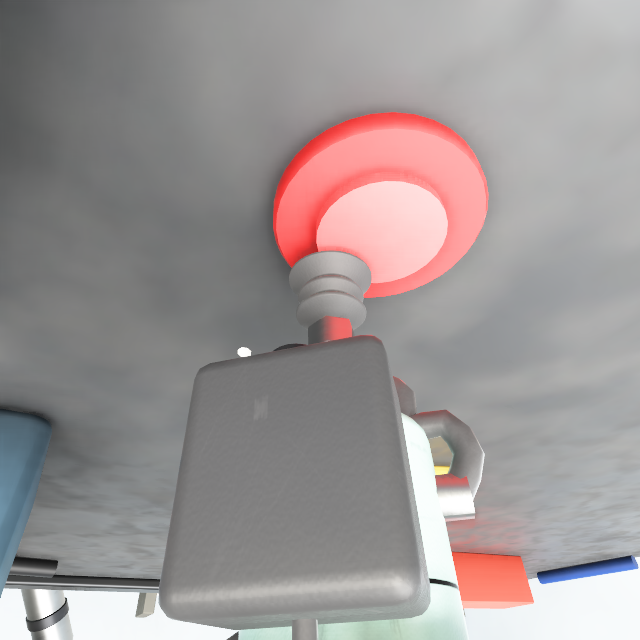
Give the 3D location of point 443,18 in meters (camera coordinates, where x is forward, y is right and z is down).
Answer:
(0.089, 0.025, -0.061)

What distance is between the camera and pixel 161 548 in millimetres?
435

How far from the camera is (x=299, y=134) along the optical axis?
0.107 m

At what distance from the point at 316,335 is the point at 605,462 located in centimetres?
28.0

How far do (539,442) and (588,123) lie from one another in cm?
20.9

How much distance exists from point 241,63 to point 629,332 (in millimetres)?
176

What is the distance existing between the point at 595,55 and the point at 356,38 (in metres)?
0.053

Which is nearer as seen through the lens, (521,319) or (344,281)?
(344,281)

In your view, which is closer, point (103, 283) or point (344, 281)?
point (344, 281)

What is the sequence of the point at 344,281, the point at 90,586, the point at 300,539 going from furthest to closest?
the point at 90,586 > the point at 344,281 > the point at 300,539

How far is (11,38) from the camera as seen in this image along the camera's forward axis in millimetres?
89

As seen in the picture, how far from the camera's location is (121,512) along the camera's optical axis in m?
0.338

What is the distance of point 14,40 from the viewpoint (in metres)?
0.089

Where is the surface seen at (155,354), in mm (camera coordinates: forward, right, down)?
(177, -66, 14)

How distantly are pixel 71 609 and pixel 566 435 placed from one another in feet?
6.084

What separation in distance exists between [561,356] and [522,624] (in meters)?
1.495

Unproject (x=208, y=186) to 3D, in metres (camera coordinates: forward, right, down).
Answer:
(0.117, -0.030, -0.036)

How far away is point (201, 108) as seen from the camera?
0.332ft

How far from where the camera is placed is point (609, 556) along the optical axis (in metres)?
0.569

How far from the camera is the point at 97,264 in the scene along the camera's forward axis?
0.138m

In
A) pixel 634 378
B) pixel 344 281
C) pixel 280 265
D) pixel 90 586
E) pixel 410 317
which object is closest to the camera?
pixel 344 281

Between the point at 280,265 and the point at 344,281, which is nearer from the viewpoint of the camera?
the point at 344,281

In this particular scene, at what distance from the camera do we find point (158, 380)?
192 millimetres
